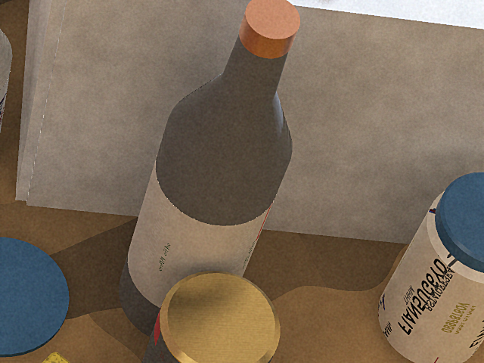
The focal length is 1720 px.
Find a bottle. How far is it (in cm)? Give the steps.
Position in the image: (215, 169)
Opposite edges: (159, 150), (278, 186)
Span in the image = sqrt((278 - 159)^2 + (186 - 150)^2) = 124 px
Actual span: about 7.4 cm
Distance from the camera = focal length * actual span / span in the image = 1720 * 7.4 / 124 = 102.6 cm
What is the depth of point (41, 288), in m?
1.14
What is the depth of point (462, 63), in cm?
104.8
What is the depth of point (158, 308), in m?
1.11
